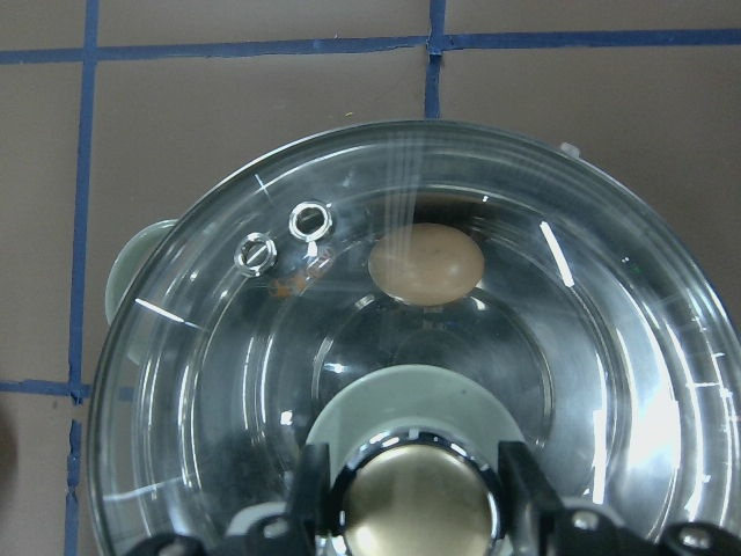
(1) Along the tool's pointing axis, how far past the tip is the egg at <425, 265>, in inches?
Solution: 4.9 inches
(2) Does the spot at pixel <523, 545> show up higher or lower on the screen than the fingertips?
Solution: lower
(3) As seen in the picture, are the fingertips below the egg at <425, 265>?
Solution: yes
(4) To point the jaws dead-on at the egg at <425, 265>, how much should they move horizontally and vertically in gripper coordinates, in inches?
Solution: right 0.6 inches; up 2.1 inches
